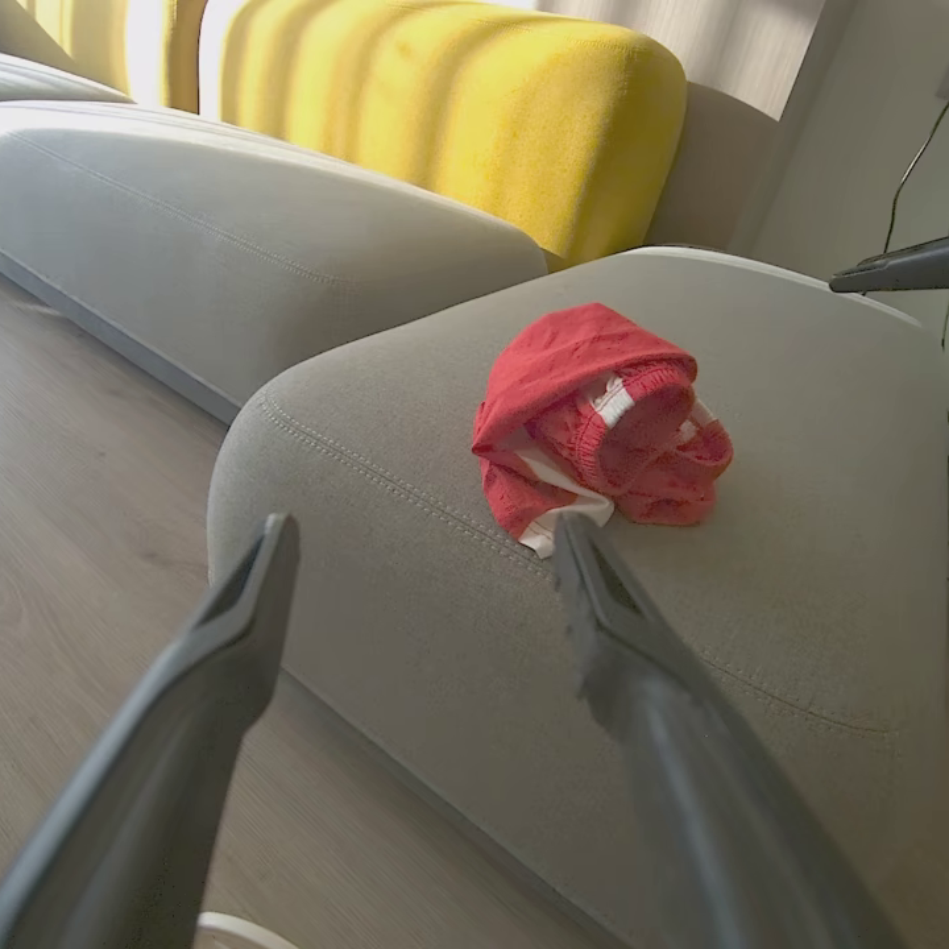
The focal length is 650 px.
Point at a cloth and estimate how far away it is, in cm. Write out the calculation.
Position in the image: (596, 439)
Edges: (474, 451), (698, 401)
Apparent size = sqrt((698 - 474)^2 + (451 - 401)^2) = 230 px
Physical size ≈ 13.9 cm
Distance = focal length * physical size / apparent size = 650 * 13.9 / 230 = 39.3 cm
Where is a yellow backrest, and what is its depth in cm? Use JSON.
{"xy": [502, 103], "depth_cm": 112.0}
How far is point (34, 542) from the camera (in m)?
0.783
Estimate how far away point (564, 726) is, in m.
0.398
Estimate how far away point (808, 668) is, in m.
0.357
